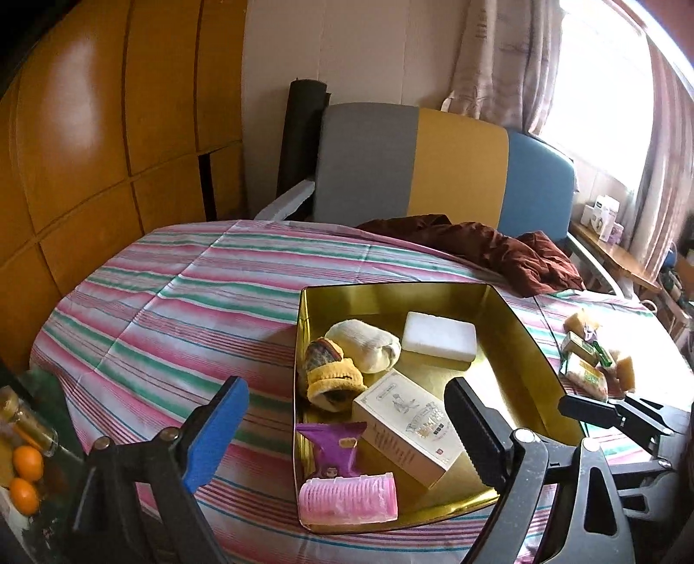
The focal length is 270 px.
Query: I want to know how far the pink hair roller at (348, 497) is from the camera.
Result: roughly 13.7cm
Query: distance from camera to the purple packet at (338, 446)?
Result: roughly 18.7cm
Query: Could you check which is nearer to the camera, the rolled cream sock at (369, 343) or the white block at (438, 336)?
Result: the rolled cream sock
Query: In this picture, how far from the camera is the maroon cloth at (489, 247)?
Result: roughly 48.2cm
